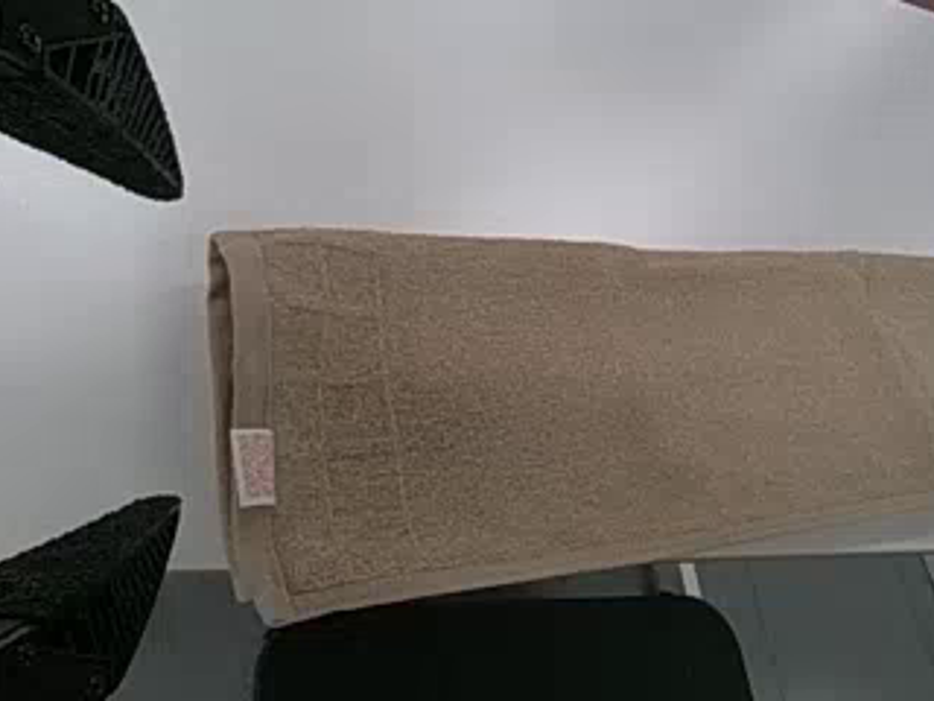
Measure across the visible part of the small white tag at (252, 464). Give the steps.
Physical size ≈ 3.0 cm
Endpoints: (251, 430), (254, 505)
Apparent size = √((254 - 251)² + (505 - 430)²) = 75 px
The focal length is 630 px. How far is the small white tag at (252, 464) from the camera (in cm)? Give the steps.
Distance from the camera = focal length × physical size / apparent size = 630 × 3.0 / 75 = 25.2 cm
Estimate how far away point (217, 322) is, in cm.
27.0
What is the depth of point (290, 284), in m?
0.29
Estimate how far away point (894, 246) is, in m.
0.47
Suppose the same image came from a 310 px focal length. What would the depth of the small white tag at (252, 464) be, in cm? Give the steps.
Distance from the camera = focal length × physical size / apparent size = 310 × 3.0 / 75 = 12.4 cm
